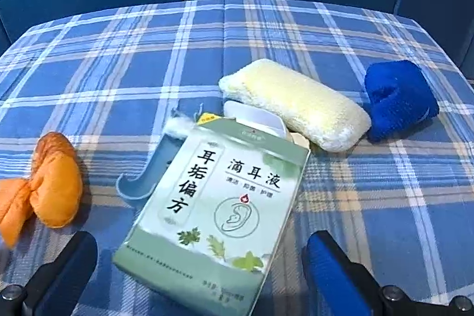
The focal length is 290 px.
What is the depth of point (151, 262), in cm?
10.0
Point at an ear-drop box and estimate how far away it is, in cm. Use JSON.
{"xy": [215, 228], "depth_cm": 10.6}
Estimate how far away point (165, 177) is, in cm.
12.1
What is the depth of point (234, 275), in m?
0.095
